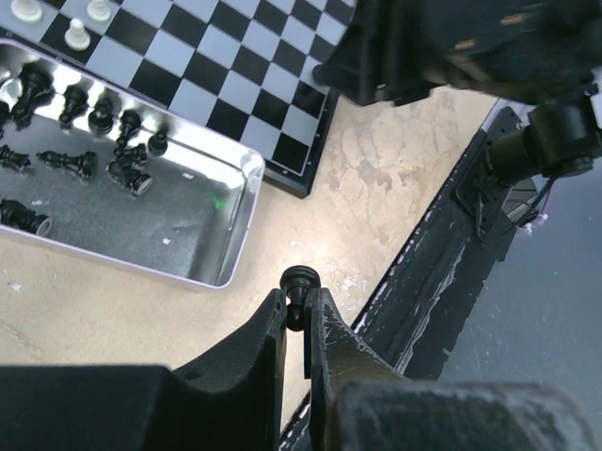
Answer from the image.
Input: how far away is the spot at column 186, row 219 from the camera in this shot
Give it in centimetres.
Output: Roughly 33.9 centimetres.
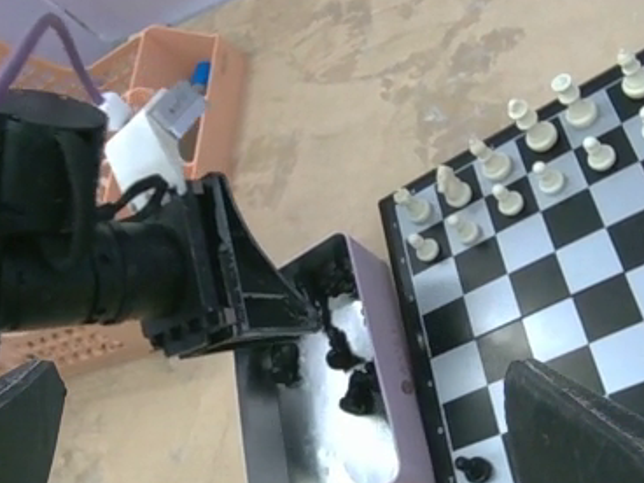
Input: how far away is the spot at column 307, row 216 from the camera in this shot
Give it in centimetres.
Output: Roughly 64.2 centimetres.
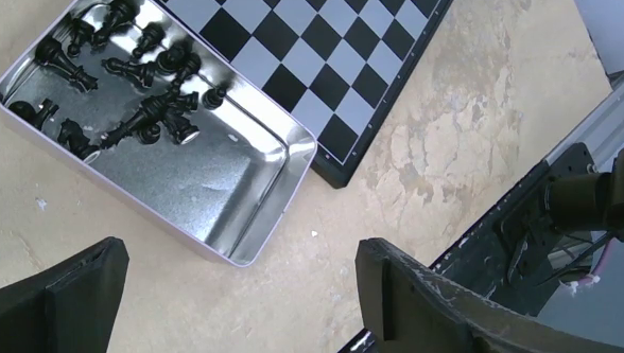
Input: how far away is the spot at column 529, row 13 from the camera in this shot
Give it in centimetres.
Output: Roughly 59.3 centimetres.
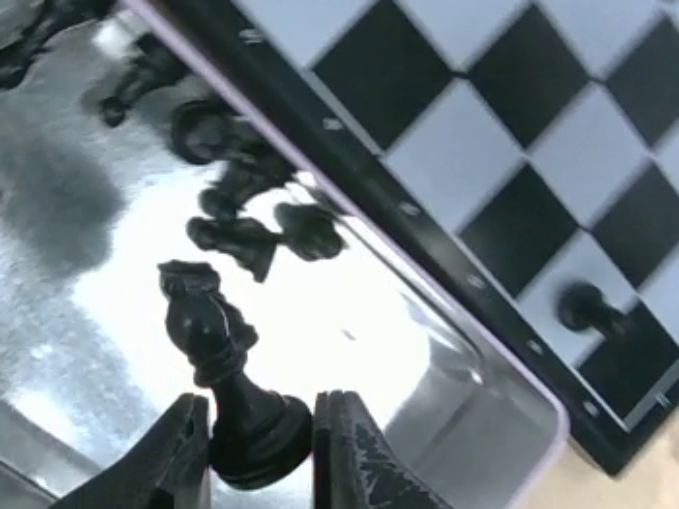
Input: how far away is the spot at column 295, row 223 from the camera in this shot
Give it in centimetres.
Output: Roughly 23.7 centimetres.
